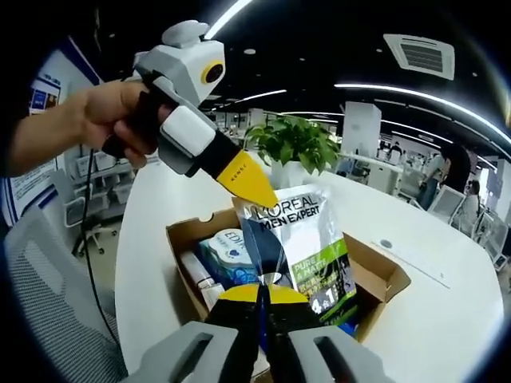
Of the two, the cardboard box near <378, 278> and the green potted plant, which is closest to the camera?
The cardboard box.
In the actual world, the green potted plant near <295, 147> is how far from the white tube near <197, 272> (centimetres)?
Approximately 51.8 cm.
